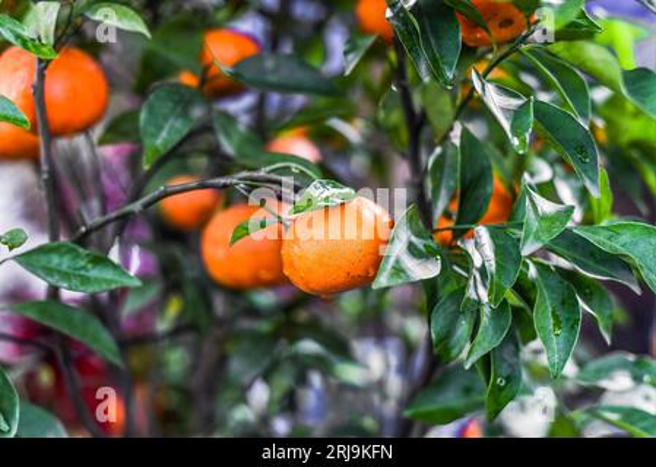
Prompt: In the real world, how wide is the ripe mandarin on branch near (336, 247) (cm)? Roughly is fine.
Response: around 6 centimetres

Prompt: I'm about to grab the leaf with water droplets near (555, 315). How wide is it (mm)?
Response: around 22 millimetres

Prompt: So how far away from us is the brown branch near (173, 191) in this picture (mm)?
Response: around 659 millimetres

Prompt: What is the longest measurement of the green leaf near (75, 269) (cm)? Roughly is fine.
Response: around 6 centimetres

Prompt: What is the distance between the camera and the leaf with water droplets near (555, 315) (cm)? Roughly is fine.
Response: around 64 centimetres

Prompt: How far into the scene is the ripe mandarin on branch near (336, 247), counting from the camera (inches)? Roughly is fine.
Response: around 26 inches

